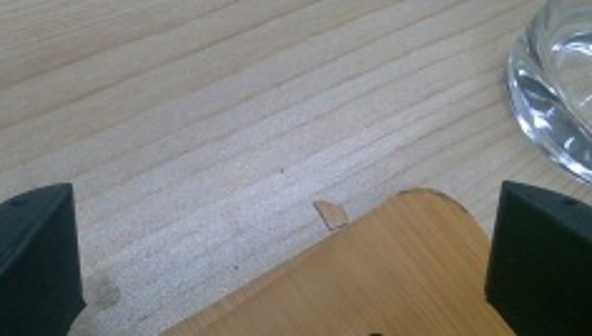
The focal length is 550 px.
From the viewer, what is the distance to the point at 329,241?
0.13 meters

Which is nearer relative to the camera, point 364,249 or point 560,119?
point 364,249

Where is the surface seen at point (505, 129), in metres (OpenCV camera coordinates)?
(0.061, -0.011, 0.170)

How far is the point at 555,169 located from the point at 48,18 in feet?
0.49

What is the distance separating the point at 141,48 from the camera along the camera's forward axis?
0.15 m

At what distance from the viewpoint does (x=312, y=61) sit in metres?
0.16

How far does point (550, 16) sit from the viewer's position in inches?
6.68

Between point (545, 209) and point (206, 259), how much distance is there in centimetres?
7.2

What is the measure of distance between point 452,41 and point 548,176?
51 mm

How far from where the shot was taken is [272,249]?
0.13m

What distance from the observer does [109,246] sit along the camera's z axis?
121mm

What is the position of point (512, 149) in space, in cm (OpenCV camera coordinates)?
(6.2, -0.5, 16.7)

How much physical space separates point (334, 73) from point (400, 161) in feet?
0.10

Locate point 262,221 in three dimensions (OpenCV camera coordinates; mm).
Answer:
(-9, 13, 134)

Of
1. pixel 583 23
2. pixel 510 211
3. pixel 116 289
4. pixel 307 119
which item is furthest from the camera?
pixel 583 23

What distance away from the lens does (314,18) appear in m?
0.17

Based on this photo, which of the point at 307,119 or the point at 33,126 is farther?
the point at 307,119

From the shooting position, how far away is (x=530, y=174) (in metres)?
0.17

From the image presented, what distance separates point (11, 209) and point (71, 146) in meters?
0.05

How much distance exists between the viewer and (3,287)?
2.49 inches

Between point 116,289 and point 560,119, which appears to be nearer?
point 116,289

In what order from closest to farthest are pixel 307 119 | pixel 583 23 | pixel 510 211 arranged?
pixel 510 211 < pixel 307 119 < pixel 583 23
